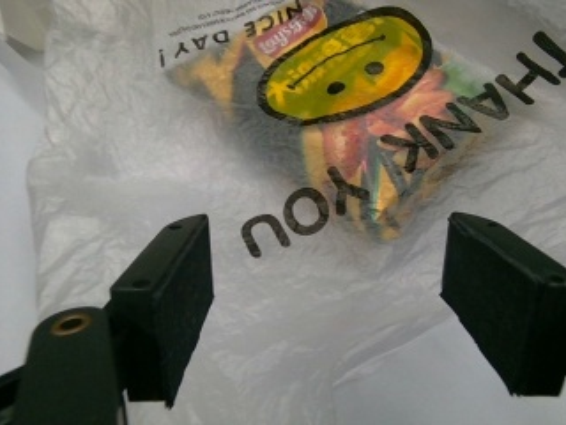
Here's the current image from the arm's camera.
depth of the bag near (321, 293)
21.7 centimetres
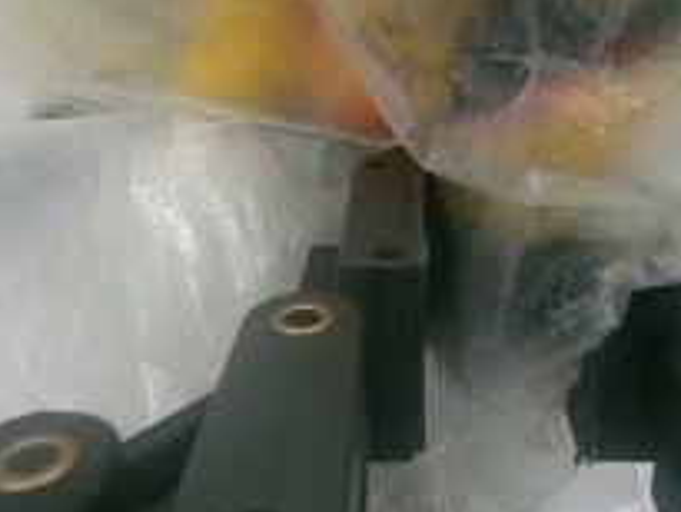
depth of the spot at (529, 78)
8.3 centimetres
